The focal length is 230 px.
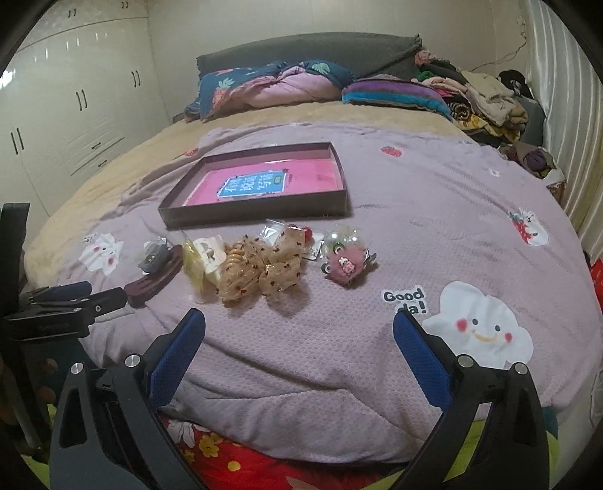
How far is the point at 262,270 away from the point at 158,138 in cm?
146.7

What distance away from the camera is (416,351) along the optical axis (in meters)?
0.081

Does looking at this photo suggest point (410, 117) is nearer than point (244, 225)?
No

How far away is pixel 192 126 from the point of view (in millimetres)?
1193

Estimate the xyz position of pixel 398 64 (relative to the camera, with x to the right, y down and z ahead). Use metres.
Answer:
(0.861, -1.589, 1.392)

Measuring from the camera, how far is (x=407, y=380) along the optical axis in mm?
158

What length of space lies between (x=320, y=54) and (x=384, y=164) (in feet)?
6.067

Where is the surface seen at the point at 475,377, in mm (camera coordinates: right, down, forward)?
(58, 43, 50)

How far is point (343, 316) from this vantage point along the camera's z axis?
8.21 inches

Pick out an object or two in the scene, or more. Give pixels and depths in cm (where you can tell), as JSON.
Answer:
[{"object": "beige spiral hair tie", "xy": [236, 271]}, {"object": "pink fluffy clip", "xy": [347, 266], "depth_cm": 22.9}, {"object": "maroon hair clip", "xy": [155, 283], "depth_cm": 25.5}, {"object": "sheer dotted scrunchie", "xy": [277, 260], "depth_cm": 24.3}, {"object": "pink floor", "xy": [371, 201], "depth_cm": 34.3}]

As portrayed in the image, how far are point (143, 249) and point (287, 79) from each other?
4.408 ft

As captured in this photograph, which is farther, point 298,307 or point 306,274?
point 306,274

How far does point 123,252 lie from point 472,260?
0.539 m

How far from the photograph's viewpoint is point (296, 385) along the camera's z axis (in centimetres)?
17.7

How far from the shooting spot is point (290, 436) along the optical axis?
166mm

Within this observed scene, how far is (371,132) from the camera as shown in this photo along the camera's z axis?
24.26 inches

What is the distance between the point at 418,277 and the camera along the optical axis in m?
0.228

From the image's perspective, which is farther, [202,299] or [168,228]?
[168,228]
